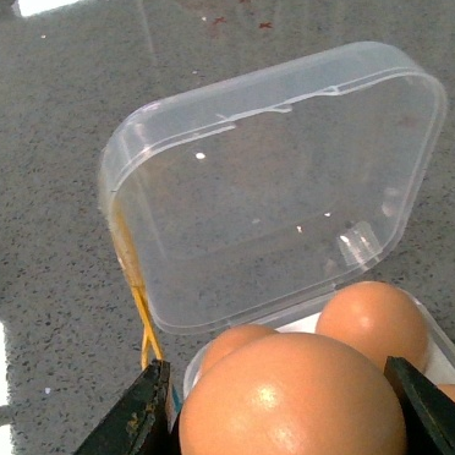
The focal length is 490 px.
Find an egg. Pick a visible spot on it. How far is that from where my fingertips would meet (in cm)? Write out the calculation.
Where the fingertips would meet: at (265, 376), depth ≈ 10.0 cm
Egg: at (292, 428), depth ≈ 7.2 cm
Forward = object depth - fingertip depth = 7.2 - 10.0 = -2.8 cm
Right of the fingertips ≈ 0.2 cm
Down from the fingertips ≈ 0.2 cm
Total distance = √(forward² + right² + down²) = √((-2.8)² + 0.2² + 0.2²) = 2.8 cm
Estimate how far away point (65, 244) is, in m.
0.299
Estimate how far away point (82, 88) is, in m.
0.431
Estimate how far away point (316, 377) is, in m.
0.077
